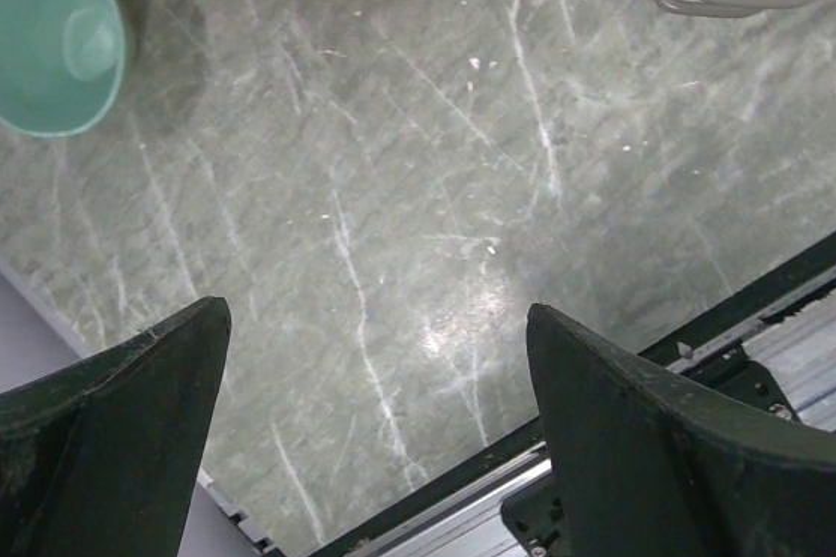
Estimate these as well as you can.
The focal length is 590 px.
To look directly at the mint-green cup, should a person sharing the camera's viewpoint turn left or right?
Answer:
left
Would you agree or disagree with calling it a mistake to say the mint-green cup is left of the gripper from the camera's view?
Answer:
disagree
